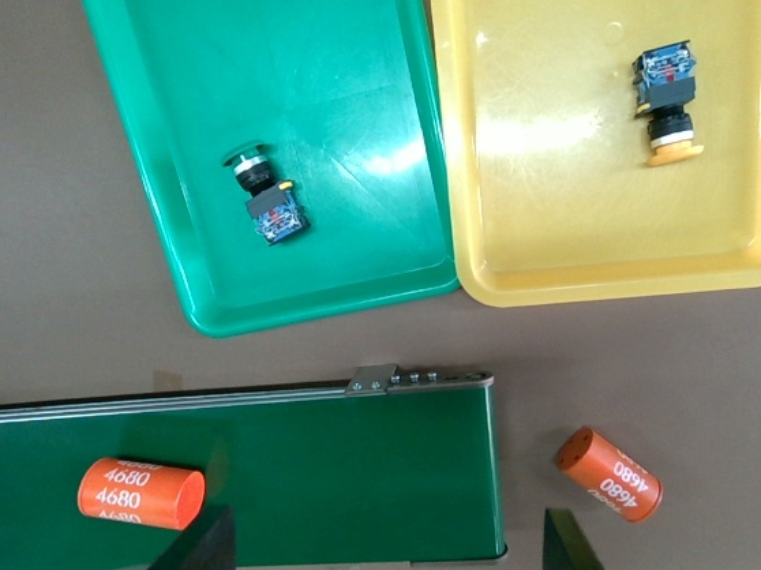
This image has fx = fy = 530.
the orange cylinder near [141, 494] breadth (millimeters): 46
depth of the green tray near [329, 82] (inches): 16
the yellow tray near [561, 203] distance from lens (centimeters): 42
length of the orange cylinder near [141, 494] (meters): 0.10
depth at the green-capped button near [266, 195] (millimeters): 417
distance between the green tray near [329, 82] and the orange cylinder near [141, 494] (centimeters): 36
